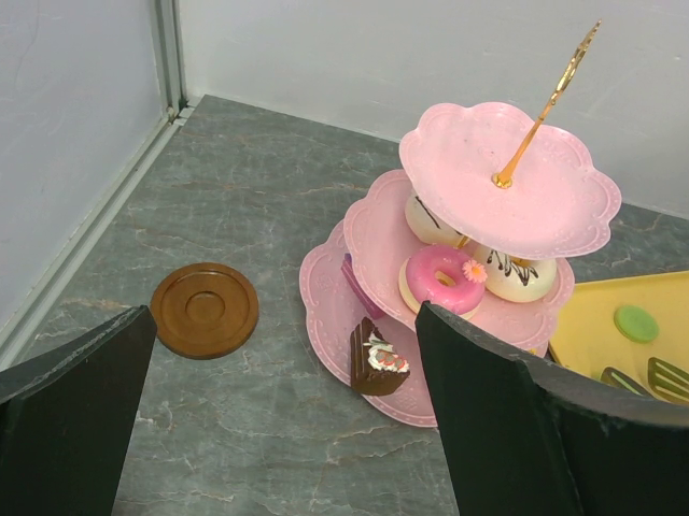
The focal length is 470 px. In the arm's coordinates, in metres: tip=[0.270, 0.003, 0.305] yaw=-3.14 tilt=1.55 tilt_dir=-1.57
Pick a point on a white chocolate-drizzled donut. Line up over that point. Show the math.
White chocolate-drizzled donut: at (519, 278)
Going straight down, the gripper lands at: (251, 505)
Gap right in the image ~ 0.206 m
Gap up in the image ~ 0.145 m
Image right, in the arm's axes = (cos(yaw), sin(yaw)) = (cos(-3.14), sin(-3.14)) = (-1.000, -0.002)
Image up, in the arm's axes = (-sin(yaw), cos(yaw)) = (0.002, -1.000)
Move = gap right * image right + gap up * image up = 0.206 * (-1.000, -0.002) + 0.145 * (0.002, -1.000) = (-0.206, -0.145) m
New position = tip + move = (0.270, 0.003) + (-0.206, -0.145) = (0.064, -0.142) m
Distance to move = sqrt((-0.206)**2 + (-0.145)**2) = 0.252 m
Lined up to begin with (within 0.02 m)? 0.252 >= 0.02, so no
